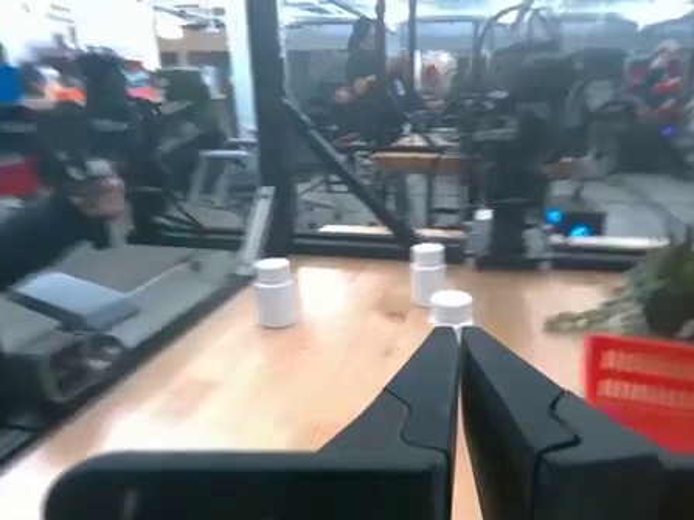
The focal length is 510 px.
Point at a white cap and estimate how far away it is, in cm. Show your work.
Position in the image: (449, 301)
Opposite edges: (432, 308), (471, 308)
Apparent size = 471 - 432 = 39 px
Real size ≈ 3.5 cm
Depth = focal length × real size / apparent size = 510 × 3.5 / 39 = 45.8 cm
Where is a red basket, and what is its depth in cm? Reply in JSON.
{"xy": [677, 390], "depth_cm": 39.8}
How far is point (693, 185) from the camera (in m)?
4.149
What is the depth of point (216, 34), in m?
3.106
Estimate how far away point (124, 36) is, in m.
2.959
